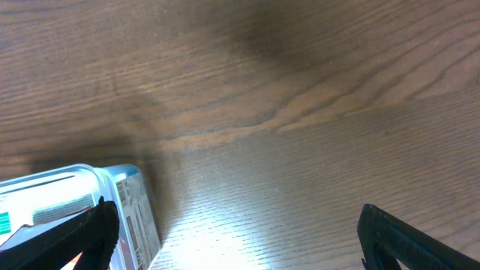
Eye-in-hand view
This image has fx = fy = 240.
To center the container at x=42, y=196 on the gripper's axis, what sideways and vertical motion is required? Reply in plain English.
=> The in-plane displacement from the gripper axis to the container at x=42, y=196 amounts to 17.8 centimetres to the left and 7.1 centimetres down.
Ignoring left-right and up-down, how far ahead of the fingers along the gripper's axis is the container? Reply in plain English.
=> In the pointing direction, the distance still to close between the jaws and the container is 10.2 centimetres.
